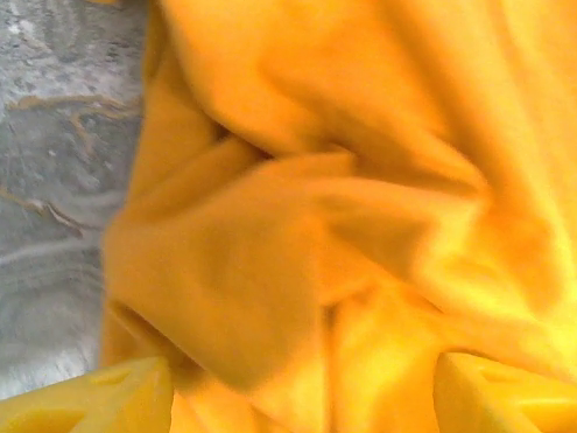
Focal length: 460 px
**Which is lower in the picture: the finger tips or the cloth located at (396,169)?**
the finger tips

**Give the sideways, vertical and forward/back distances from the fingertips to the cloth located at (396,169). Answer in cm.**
right 2.3, up 3.2, forward 3.5

